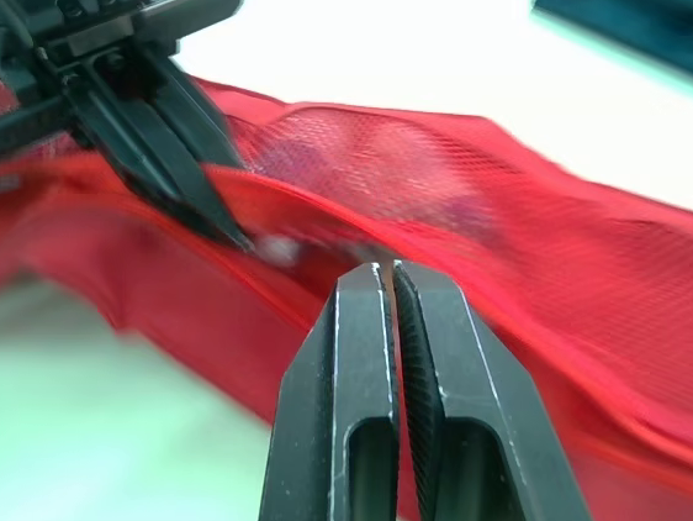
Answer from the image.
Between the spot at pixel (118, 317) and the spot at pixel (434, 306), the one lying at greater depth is the spot at pixel (118, 317).
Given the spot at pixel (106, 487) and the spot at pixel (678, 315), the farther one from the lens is the spot at pixel (678, 315).
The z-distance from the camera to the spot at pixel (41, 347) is 15.3 cm.
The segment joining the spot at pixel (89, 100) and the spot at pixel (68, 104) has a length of 0.9 cm.
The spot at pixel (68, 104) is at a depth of 14.4 cm.
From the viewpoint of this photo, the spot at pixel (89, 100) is 14.1 cm away.
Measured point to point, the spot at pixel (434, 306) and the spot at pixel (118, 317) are 11.4 cm apart.
